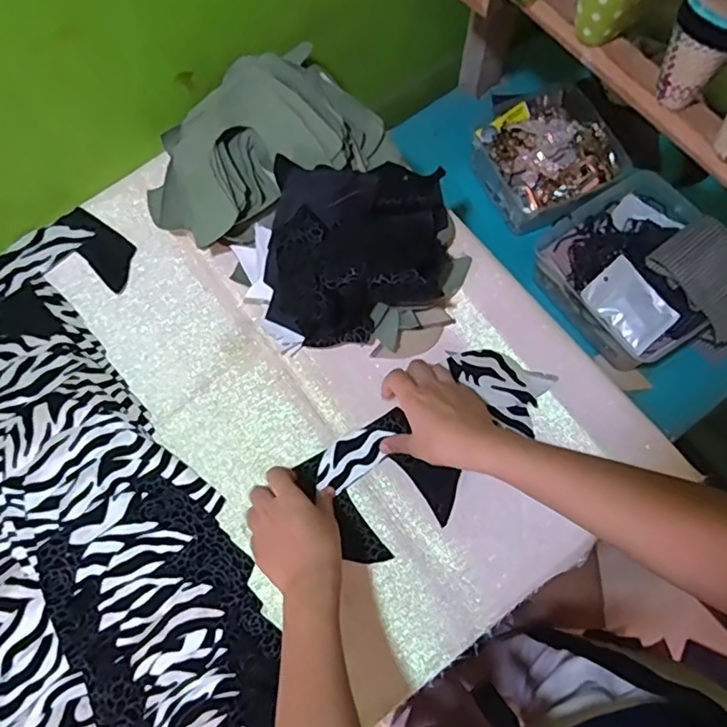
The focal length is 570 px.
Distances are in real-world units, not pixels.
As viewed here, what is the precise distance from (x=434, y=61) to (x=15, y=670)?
880 millimetres

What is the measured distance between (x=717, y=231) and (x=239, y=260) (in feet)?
1.766

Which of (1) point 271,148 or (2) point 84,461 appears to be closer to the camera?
(2) point 84,461

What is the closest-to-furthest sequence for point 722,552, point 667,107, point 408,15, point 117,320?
point 722,552
point 667,107
point 117,320
point 408,15

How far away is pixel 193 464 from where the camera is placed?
0.552 meters

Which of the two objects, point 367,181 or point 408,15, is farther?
point 408,15

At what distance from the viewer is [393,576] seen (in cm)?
51.6

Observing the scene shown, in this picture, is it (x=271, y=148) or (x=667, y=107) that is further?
(x=271, y=148)

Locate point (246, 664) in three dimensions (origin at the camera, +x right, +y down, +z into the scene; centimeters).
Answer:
(-10.2, 26.3, 48.3)

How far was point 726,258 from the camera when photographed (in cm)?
66.2

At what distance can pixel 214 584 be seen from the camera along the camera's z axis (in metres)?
0.510

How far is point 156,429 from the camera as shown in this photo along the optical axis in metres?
0.564

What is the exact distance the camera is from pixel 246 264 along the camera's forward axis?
60.8 cm

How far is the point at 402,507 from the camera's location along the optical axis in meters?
0.538

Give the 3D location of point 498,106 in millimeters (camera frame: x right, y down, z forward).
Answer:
(193, -365, 849)

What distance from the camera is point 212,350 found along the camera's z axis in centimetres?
59.3

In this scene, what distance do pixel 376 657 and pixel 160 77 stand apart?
60.7 centimetres

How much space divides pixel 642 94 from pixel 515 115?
233mm

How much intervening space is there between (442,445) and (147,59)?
47.0 centimetres

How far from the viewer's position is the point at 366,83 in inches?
31.86

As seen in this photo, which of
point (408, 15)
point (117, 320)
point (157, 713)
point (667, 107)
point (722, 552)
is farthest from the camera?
point (408, 15)

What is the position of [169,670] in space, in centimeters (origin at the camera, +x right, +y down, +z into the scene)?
(-16.8, 26.7, 47.8)

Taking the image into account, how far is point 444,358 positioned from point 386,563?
20.9 cm
